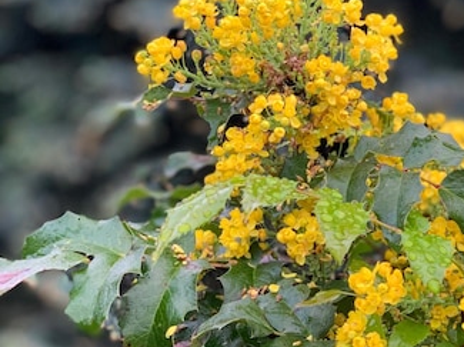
[request] how far apart the point at (x=177, y=304) and the green leaf @ (x=423, y=149)
(Unit: inches) Answer in a sentence.
[reply] The point at (x=177, y=304) and the green leaf @ (x=423, y=149) sit about 4.3 inches from each other.
[request] how far apart the yellow flower cluster @ (x=284, y=60) and the serrated leaf @ (x=77, y=250)
(Unit: inches) Answer in a sentence.
[reply] The yellow flower cluster @ (x=284, y=60) and the serrated leaf @ (x=77, y=250) sit about 4.2 inches from each other.
[request] how far apart the point at (x=94, y=303) and the point at (x=160, y=67)
(Unit: inches) Answer in a sentence.
[reply] The point at (x=94, y=303) and the point at (x=160, y=67) sit about 3.8 inches from each other.
[request] What's the depth to the yellow flower cluster @ (x=284, y=60)? (Unit: inches) Answer in a sentence.
[reply] From where the picture was taken, the yellow flower cluster @ (x=284, y=60) is about 23.9 inches away.
[request] How far from the camera would you say the green leaf @ (x=423, y=149) is? (Unit: inches) Answer in a sentence.
[reply] From where the picture was taken, the green leaf @ (x=423, y=149) is about 23.7 inches away.
[request] What's the camera depth reading for the serrated leaf @ (x=77, y=250)? (Unit: inches) Answer in a sentence.
[reply] The picture puts the serrated leaf @ (x=77, y=250) at a depth of 23.4 inches.
[request] distance from camera to the point at (x=94, y=303)? (Unit: inches) Answer in a sentence.
[reply] The point at (x=94, y=303) is at a depth of 22.8 inches.
[request] How far does the point at (x=177, y=304) lie from the point of view of this shot? (Unit: inches) Answer in a sentence.
[reply] From the lens, the point at (x=177, y=304) is about 22.9 inches away.
